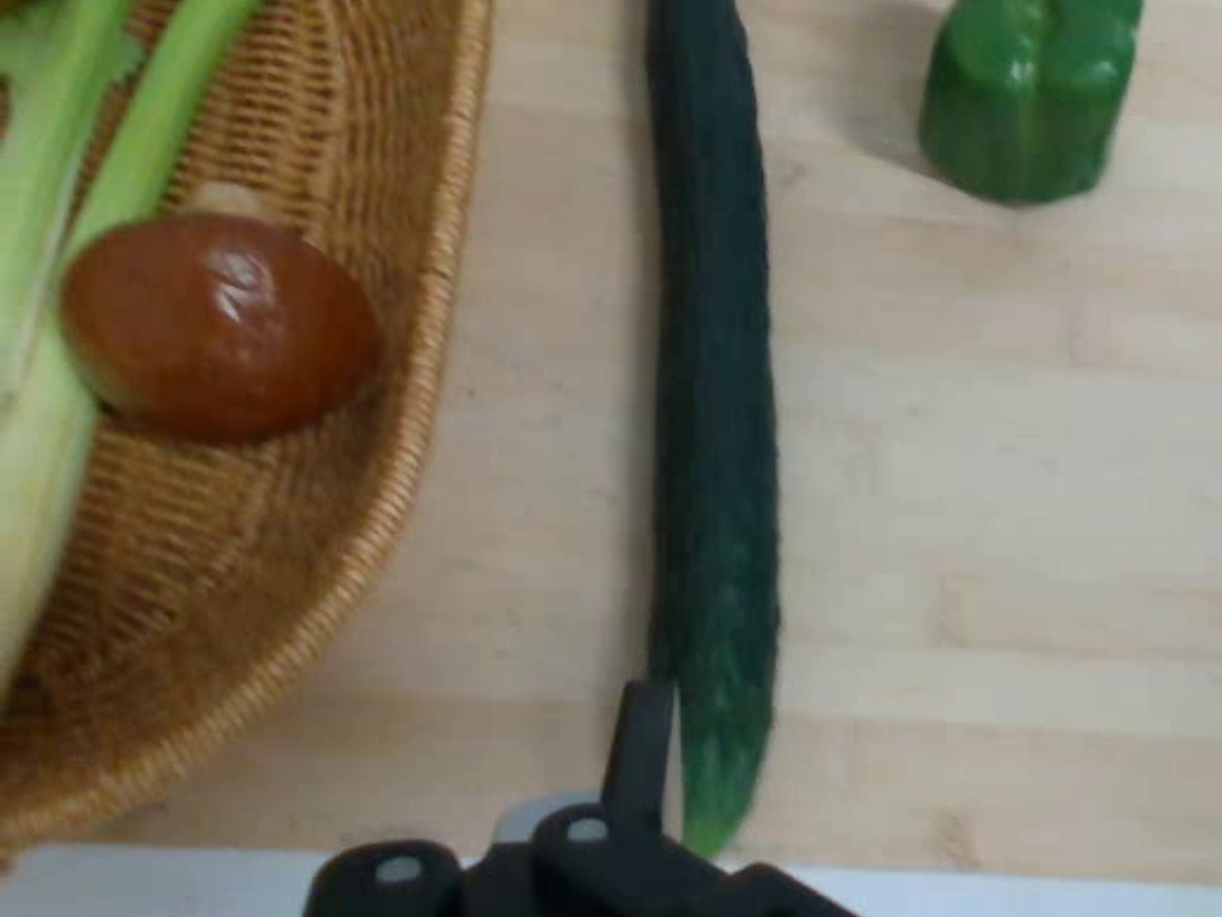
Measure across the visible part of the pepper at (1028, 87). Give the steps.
True size ≈ 5.7 cm
Endpoints: (932, 70), (1120, 104)
Apparent size = √((1120 − 932)² + (104 − 70)²) = 191 px
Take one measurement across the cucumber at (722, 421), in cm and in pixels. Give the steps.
True size ≈ 3.5 cm
Endpoints: (658, 422), (774, 421)
Apparent size = √((774 − 658)² + (422 − 421)²) = 116 px
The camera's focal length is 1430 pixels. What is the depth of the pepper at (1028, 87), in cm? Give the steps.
Distance from the camera = focal length × true size / apparent size = 1430 × 5.7 / 191 = 42.7 cm
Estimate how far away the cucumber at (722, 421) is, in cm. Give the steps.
Distance from the camera = focal length × true size / apparent size = 1430 × 3.5 / 116 = 43.1 cm
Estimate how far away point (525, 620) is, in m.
0.434
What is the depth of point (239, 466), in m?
0.421
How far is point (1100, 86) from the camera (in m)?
0.426
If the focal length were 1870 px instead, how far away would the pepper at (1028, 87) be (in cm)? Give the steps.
Distance from the camera = focal length × true size / apparent size = 1870 × 5.7 / 191 = 55.8 cm
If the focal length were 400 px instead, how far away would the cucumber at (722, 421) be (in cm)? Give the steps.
Distance from the camera = focal length × true size / apparent size = 400 × 3.5 / 116 = 12.1 cm
